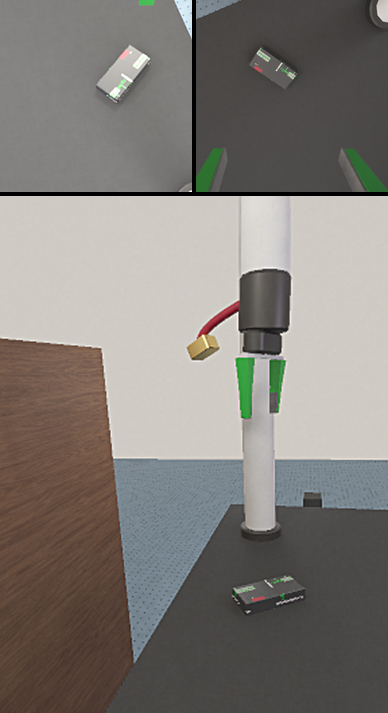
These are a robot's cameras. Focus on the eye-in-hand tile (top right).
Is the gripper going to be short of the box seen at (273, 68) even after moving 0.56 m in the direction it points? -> Nope.
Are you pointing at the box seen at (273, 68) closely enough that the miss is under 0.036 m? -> Yep.
